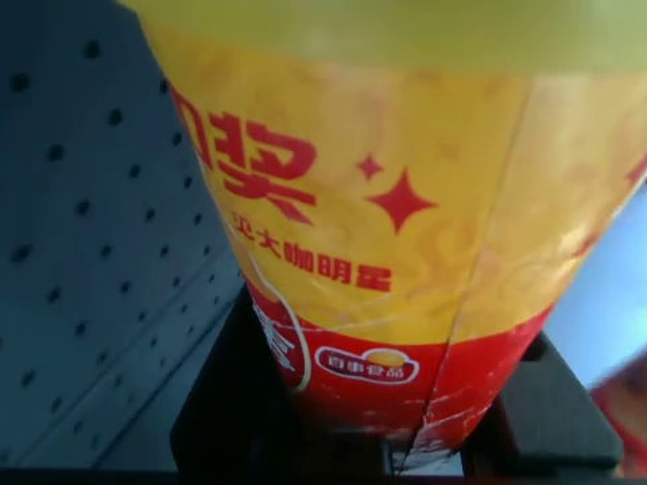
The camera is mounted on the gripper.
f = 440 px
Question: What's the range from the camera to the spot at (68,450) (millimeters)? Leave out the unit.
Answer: 199

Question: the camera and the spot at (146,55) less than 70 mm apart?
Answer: no

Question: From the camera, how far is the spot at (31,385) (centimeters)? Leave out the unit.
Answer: 16.6

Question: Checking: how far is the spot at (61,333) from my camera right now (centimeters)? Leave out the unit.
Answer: 16.9

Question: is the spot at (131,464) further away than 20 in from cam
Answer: no

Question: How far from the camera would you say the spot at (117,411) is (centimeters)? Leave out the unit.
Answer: 22.4

